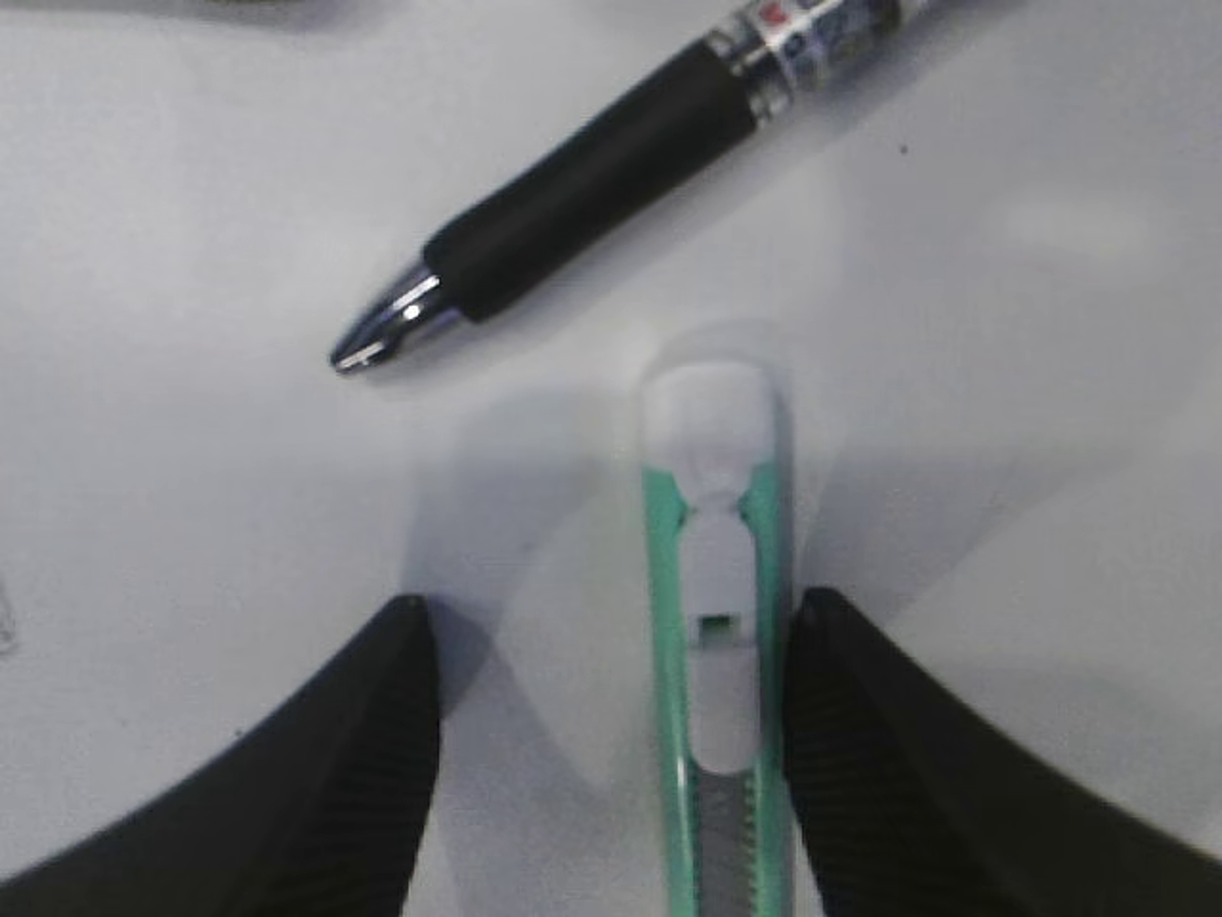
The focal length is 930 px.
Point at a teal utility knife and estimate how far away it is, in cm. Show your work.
Pixel: (711, 409)
Edge pixels: (655, 641), (781, 636)
Apparent size = √((781 − 655)² + (641 − 636)²) = 126 px
True size ≈ 1.6 cm
Depth = focal length × true size ÷ apparent size = 930 × 1.6 ÷ 126 = 11.8 cm
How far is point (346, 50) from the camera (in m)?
0.105
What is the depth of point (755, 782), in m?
0.120
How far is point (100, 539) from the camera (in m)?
0.116
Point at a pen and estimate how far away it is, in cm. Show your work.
Pixel: (778, 48)
Edge pixels: (588, 124), (645, 205)
Apparent size = √((645 − 588)² + (205 − 124)²) = 99 px
True size ≈ 1.0 cm
Depth = focal length × true size ÷ apparent size = 930 × 1.0 ÷ 99 = 9.4 cm
